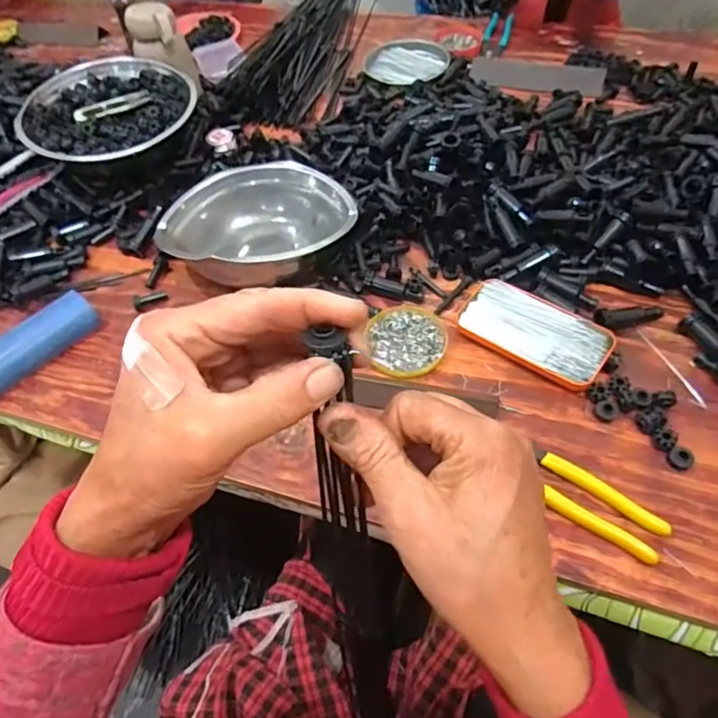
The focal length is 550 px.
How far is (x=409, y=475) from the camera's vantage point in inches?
9.24

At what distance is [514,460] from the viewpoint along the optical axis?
9.10 inches

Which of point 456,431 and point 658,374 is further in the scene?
point 658,374

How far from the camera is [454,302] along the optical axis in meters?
0.590

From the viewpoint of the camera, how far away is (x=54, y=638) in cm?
24.8

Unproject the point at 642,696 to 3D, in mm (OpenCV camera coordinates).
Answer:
(525, 625, 1012)

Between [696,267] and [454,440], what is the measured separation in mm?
459

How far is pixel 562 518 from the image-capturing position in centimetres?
44.8

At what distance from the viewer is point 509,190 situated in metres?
0.638

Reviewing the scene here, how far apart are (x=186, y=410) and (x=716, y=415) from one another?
48.9 cm

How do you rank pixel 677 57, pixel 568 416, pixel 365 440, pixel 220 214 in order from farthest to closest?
pixel 677 57
pixel 220 214
pixel 568 416
pixel 365 440

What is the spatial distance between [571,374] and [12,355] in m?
0.566

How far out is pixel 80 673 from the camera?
26.4 centimetres

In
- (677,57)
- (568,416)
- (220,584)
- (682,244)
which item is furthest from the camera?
(220,584)

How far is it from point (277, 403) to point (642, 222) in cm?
54.0

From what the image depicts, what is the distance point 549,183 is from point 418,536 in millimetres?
525

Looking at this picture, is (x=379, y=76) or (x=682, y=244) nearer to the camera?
(x=682, y=244)

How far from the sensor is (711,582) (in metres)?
0.417

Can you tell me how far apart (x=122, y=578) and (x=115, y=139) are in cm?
64.9

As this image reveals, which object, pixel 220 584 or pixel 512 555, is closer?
pixel 512 555

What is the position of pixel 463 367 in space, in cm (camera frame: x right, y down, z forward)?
(10.5, 0.9, 54.8)

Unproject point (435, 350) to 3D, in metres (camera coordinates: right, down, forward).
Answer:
(0.078, -0.009, 0.555)

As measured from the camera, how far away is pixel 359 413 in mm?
243
